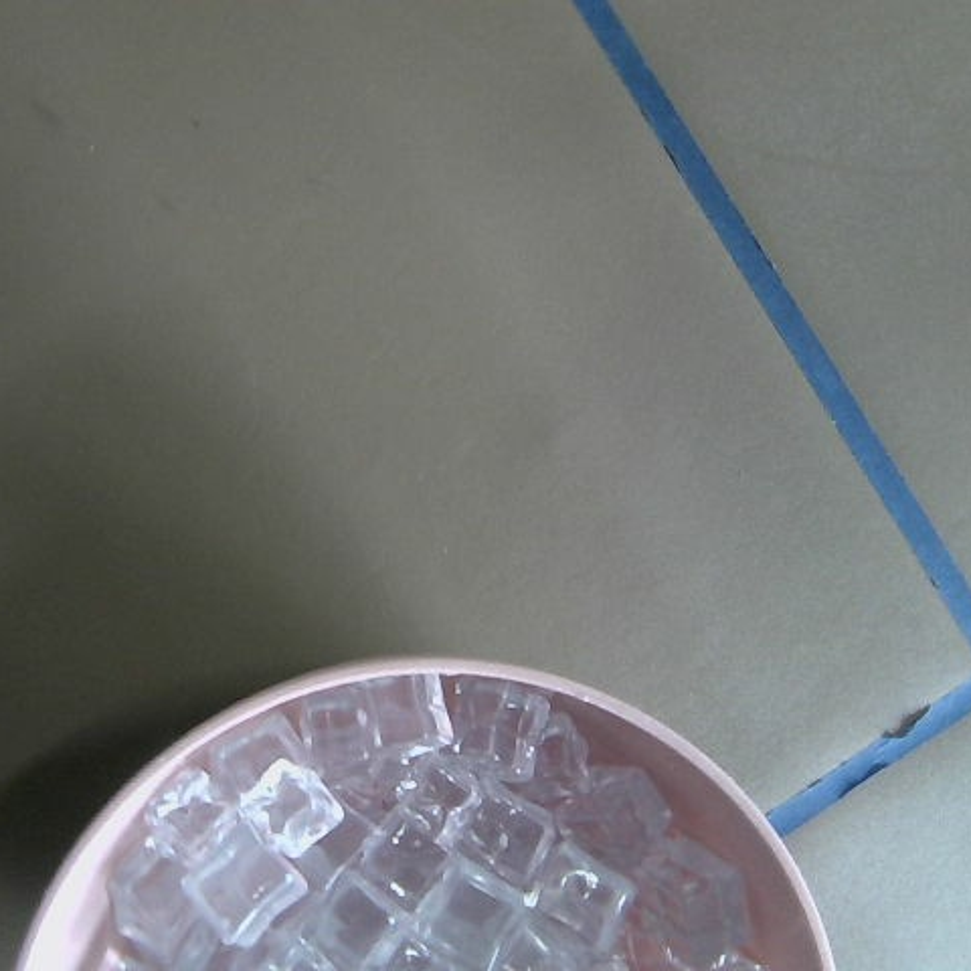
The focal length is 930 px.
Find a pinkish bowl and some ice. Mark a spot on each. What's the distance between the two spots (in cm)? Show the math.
Pinkish bowl: pixel (715, 810), depth ≈ 24.3 cm
Ice: pixel (241, 885), depth ≈ 25.6 cm
Difference in the image plane ≈ 12.7 cm
Depth difference = 25.6 - 24.3 = 1.3 cm
Straight-line distance = √(difference in the image plane² + depth difference²) = √(12.7² + 1.3²) = 12.8 cm
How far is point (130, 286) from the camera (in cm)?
31.0
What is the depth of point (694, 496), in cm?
31.9
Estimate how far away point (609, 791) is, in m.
0.271
